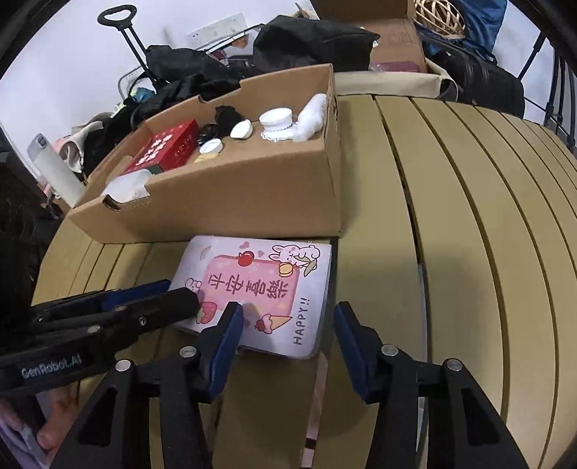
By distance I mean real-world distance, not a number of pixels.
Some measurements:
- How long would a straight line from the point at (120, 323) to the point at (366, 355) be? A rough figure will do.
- roughly 0.11 meters
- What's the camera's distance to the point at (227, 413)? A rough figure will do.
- roughly 0.10 meters
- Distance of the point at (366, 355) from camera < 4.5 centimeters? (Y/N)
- N
